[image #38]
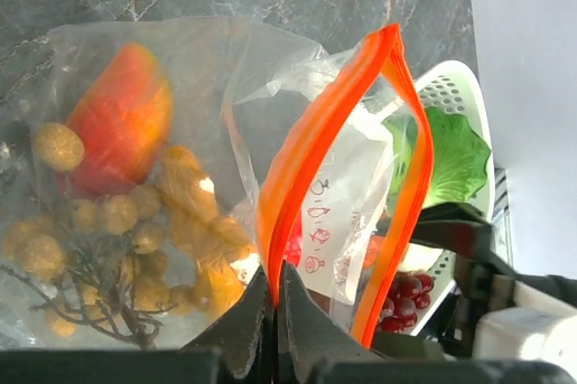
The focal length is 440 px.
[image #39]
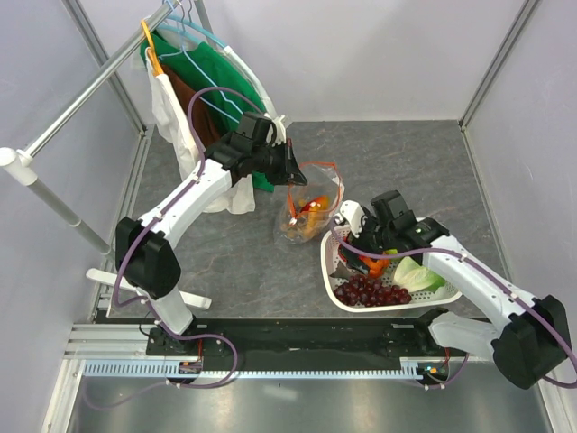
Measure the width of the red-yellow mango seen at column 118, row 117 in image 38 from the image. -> approx. 6.2 cm
